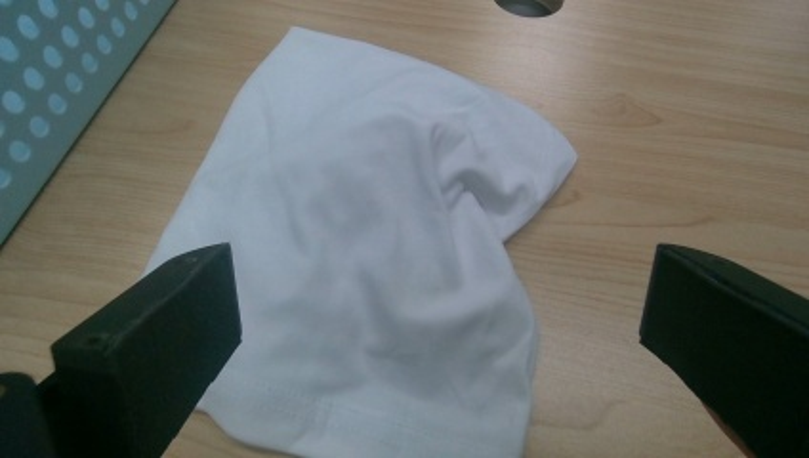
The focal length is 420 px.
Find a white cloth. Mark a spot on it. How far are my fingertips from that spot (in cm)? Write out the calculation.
Where the fingertips would meet: at (436, 252), depth ≈ 11.2 cm
White cloth: at (380, 166), depth ≈ 17.6 cm
Ahead = object depth − fingertip depth = 17.6 − 11.2 = 6.4 cm
Right of the fingertips ≈ -1.9 cm
Down from the fingertips ≈ -3.3 cm
Distance = √(ahead² + right² + down²) = √(6.4² + (-1.9)² + (-3.3)²) = 7.4 cm
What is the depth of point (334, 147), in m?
0.18
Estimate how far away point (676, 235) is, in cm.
19.7
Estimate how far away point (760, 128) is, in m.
0.23
